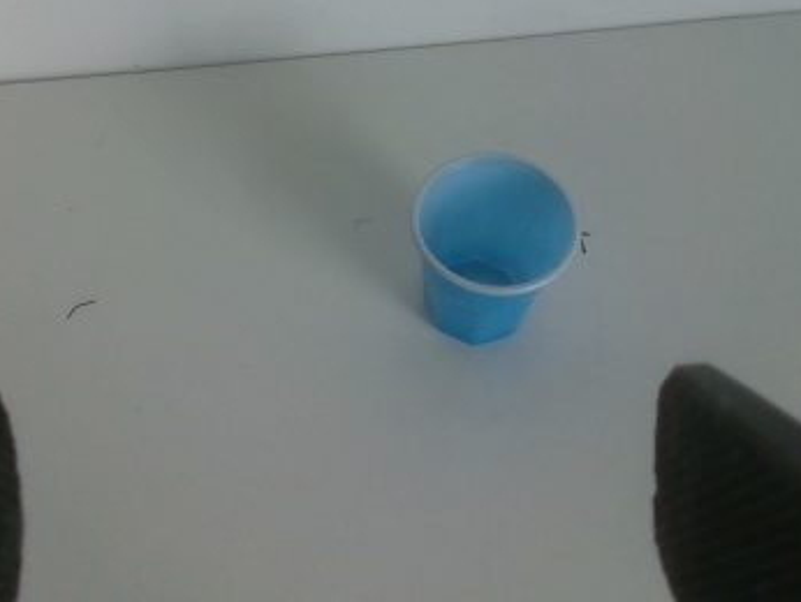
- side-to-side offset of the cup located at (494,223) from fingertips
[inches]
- Compared with the fingertips, the cup located at (494,223) sits off to the side by 3.2 inches right.
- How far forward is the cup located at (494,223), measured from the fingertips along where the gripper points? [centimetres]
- Measured along the approach axis, the fingertips are short of the cup located at (494,223) by 35.2 centimetres.
